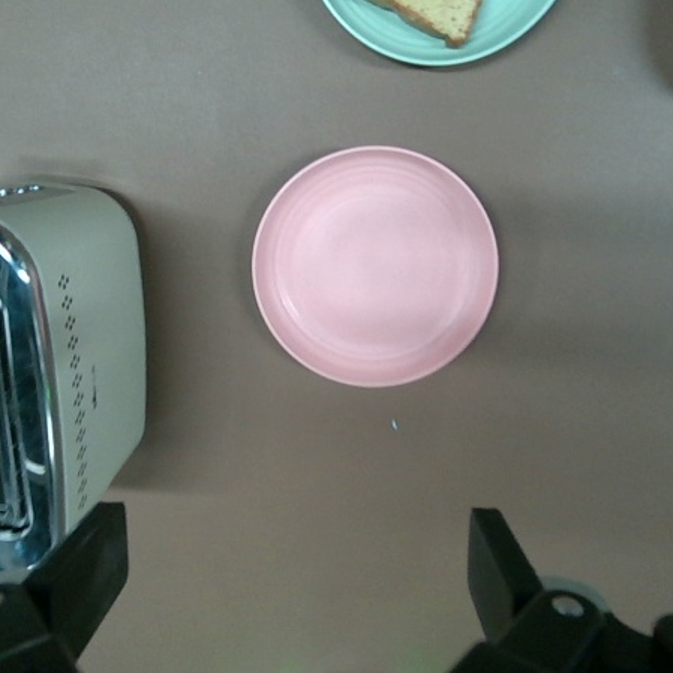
required lateral move for the toaster seen at (77, 343):
left
the pink plate seen at (375, 285) position wrt fingertips:
right 43 mm; up 62 mm; forward 338 mm
TCP approach distance the toaster seen at (77, 343):
215 mm
Image vertical correction to aim the fingers at the toaster seen at (77, 343):
up
